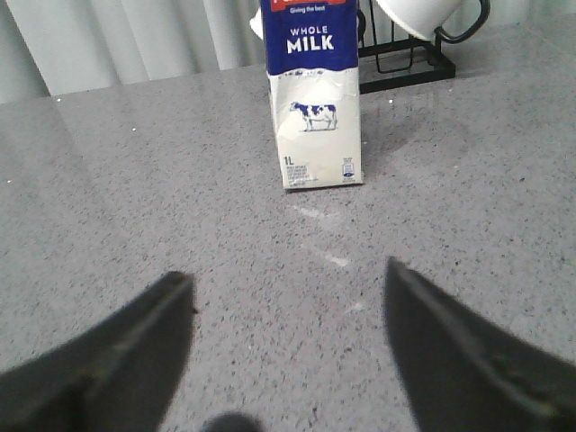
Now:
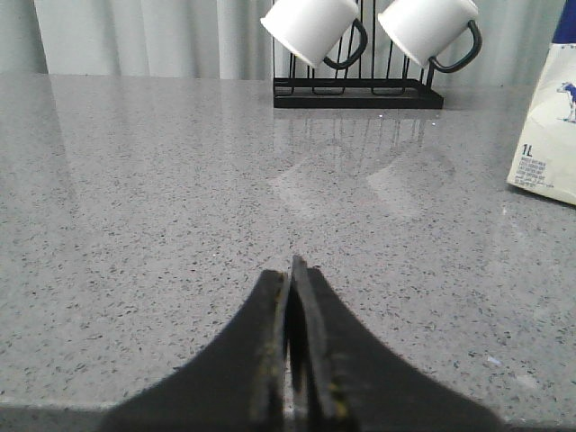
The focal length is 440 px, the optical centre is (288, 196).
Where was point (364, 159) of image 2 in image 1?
[379, 174]
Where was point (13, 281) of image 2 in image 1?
hidden
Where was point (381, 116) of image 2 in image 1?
[391, 98]
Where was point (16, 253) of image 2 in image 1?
hidden
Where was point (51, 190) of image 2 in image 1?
[88, 270]
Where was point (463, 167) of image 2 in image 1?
[482, 169]
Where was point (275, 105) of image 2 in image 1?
hidden
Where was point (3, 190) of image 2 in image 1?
[45, 278]
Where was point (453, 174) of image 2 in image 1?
[471, 181]
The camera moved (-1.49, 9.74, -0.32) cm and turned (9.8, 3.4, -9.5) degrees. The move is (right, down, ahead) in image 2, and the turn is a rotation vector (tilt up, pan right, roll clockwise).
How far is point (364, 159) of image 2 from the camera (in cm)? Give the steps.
Match in image 1: (379, 174)
Lens distortion: small
Without the rotation = (379, 174) rotated by (-9.8, -3.4, 9.5) degrees = (349, 262)
Disparity in y = 262 - 159 = 103 px
Pixels from centre = 262 - 196 = 66 px
Depth = (focal length * move down - pixels from centre * move ahead) / disparity = (440 * 9.74 - 66 * (-0.32)) / 103 = (4285.6 - (-21.12)) / 103 = 4306.72 / 103 = 41.8 cm
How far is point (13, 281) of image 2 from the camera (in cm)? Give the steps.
Match in image 1: hidden, so can't triangulate
Depth by eye ≈ 24.4 cm
